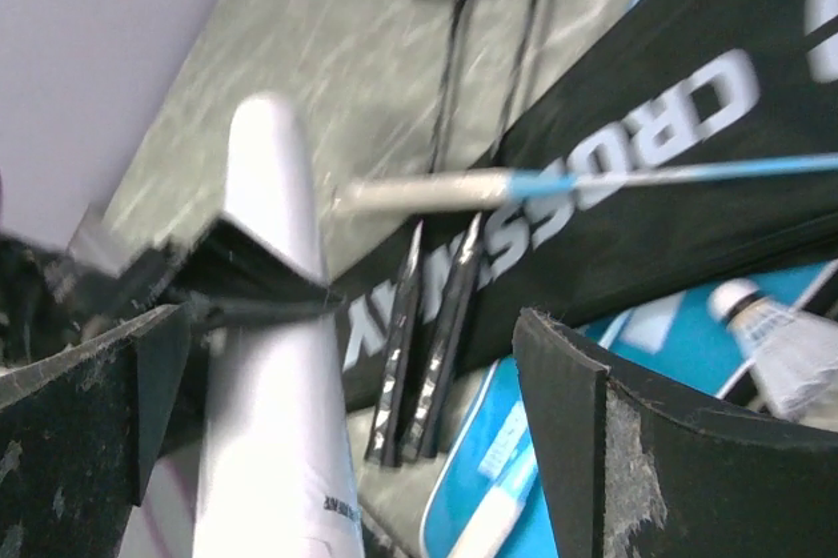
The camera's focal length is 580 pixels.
Pick the item nearer the photo's left edge: the white tube at (277, 497) or the shuttlecock at (808, 352)?

the white tube

If the shuttlecock at (808, 352) is ranked as less distant from the camera than the white tube at (277, 497), is that ranking wrong or correct?

wrong

If the shuttlecock at (808, 352) is dragged toward the white tube at (277, 497), which side of the shuttlecock at (808, 352) trails, right or left?

right

A gripper starting at the camera moves straight at a fixed speed. Which of the shuttlecock at (808, 352) or the white tube at (277, 497) takes more time to reach?

the shuttlecock

